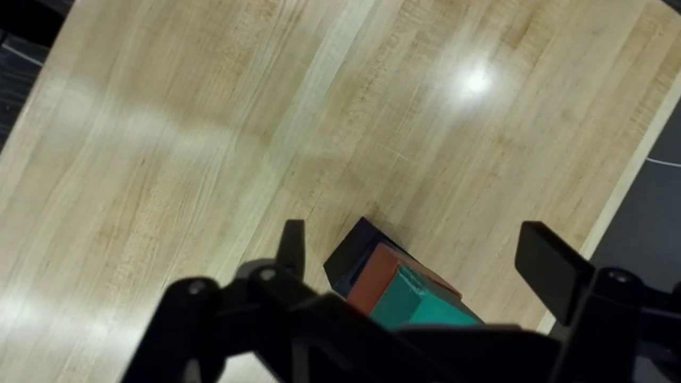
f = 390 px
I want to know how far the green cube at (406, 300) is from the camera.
21.3 centimeters.

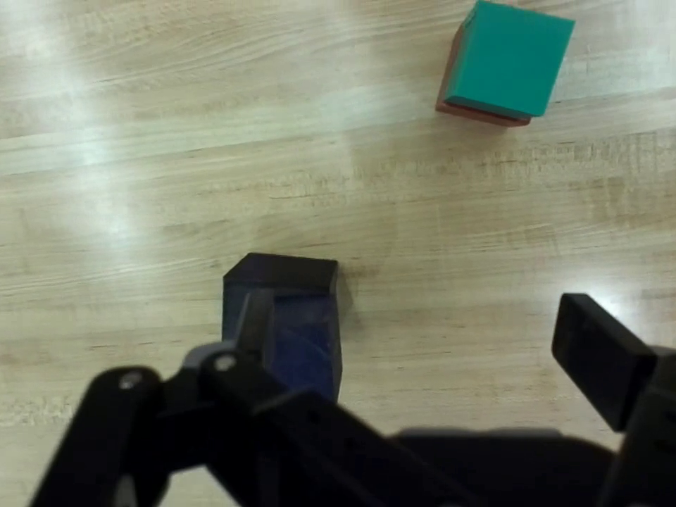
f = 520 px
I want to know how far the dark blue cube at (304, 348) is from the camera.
30.2 centimeters.

